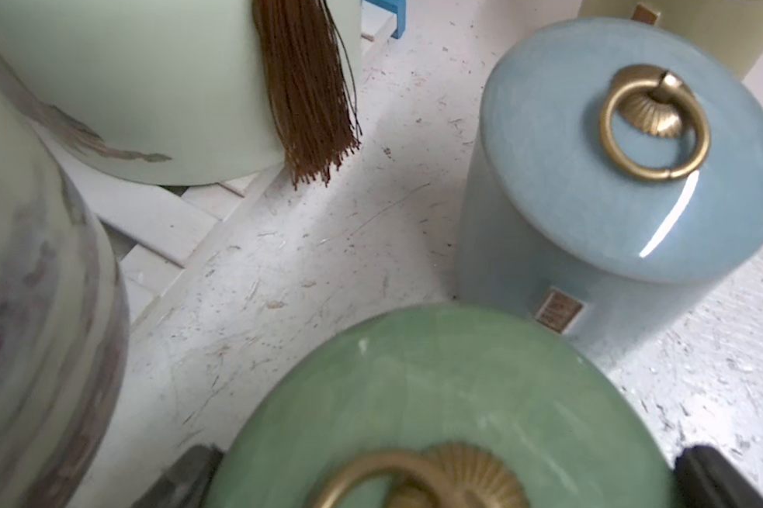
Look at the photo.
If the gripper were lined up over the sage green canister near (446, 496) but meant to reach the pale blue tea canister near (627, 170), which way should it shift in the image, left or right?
Right.
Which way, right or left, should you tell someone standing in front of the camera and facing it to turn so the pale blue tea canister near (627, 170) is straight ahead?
Left.
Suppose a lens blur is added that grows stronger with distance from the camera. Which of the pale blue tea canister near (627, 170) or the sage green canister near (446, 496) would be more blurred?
The pale blue tea canister.
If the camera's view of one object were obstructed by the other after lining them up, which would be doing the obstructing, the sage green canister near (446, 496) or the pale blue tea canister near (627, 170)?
The sage green canister.
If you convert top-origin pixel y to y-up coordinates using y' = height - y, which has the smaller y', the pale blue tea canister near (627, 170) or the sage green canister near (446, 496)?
The sage green canister.
